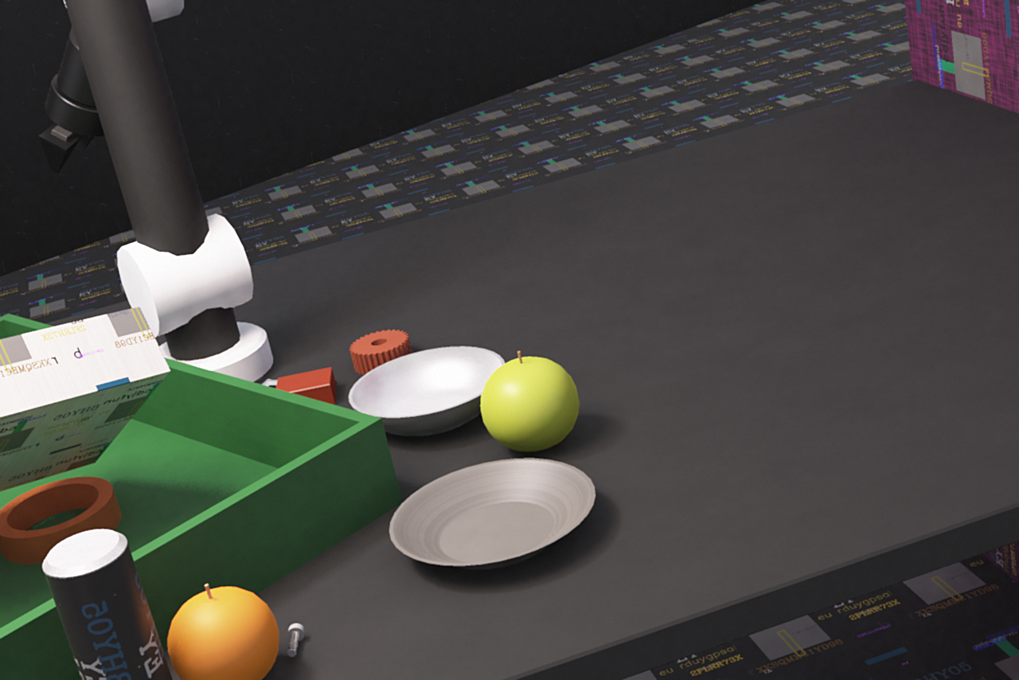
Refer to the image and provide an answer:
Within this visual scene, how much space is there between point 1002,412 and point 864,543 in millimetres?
203

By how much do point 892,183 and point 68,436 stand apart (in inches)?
36.35

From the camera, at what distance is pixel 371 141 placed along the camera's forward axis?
505.4 centimetres

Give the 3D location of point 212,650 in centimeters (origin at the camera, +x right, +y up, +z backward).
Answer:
(-18.9, -19.8, -102.3)

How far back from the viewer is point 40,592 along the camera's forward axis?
48.67 inches

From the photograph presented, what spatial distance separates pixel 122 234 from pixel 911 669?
3141mm

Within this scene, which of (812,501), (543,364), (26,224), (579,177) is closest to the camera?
(812,501)

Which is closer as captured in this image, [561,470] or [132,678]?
[132,678]

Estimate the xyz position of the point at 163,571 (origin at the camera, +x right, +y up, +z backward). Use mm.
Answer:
(-240, -161, -1115)

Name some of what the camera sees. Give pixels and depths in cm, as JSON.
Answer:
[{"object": "gear", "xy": [379, 349], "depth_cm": 151.2}, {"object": "bolt", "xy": [294, 638], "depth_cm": 109.4}]

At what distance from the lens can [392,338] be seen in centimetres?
153.1

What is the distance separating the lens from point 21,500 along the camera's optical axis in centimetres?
134.1

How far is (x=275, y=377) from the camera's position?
1.555 meters

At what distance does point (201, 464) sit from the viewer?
1.396 meters

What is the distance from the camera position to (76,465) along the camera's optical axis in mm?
1333

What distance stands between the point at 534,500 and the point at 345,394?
0.328m

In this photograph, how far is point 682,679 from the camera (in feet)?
7.034

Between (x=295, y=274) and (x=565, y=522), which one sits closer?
(x=565, y=522)
